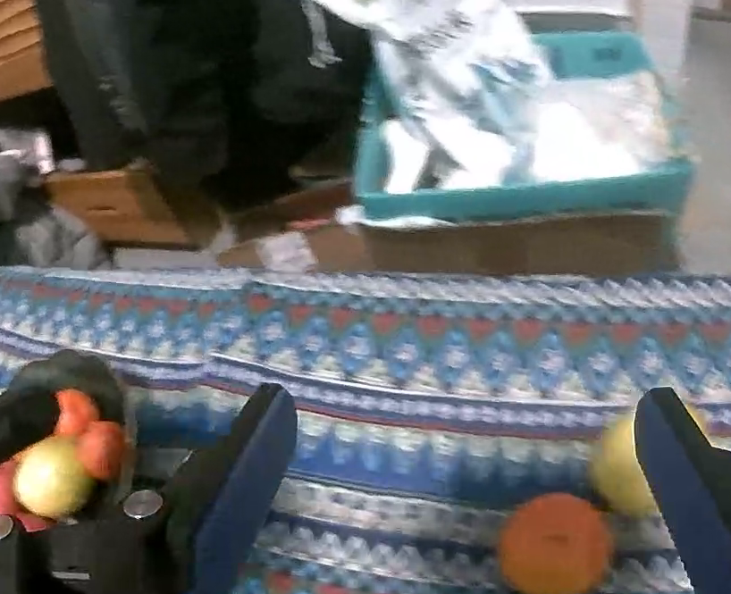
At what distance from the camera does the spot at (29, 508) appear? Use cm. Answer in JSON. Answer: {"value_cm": 36.1}
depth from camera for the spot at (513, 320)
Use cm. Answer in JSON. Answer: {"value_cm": 39.1}
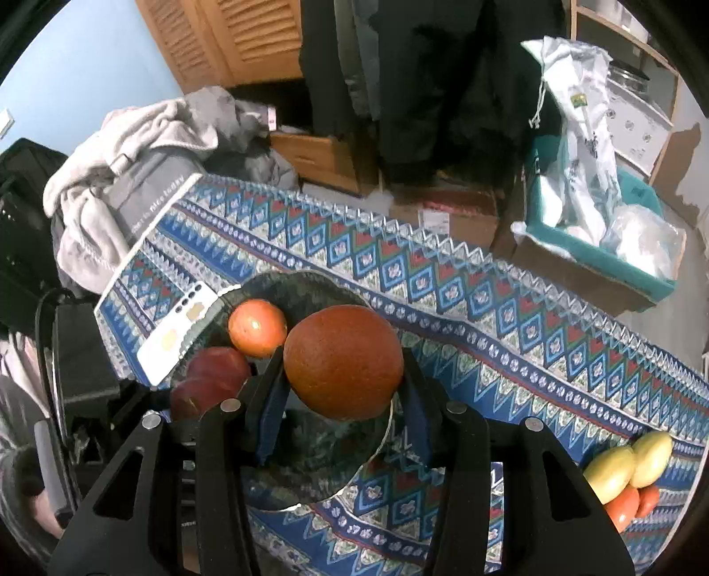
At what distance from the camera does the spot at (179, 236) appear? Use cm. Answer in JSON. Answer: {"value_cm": 41.2}
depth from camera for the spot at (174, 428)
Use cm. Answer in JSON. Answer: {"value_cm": 6.6}
